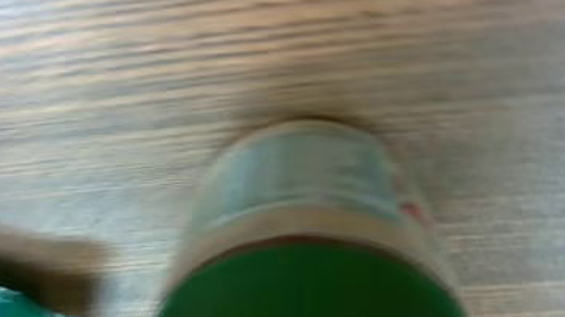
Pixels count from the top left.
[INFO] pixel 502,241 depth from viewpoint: 0.162 m
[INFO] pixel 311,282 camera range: 0.080 m
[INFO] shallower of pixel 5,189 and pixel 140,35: pixel 140,35
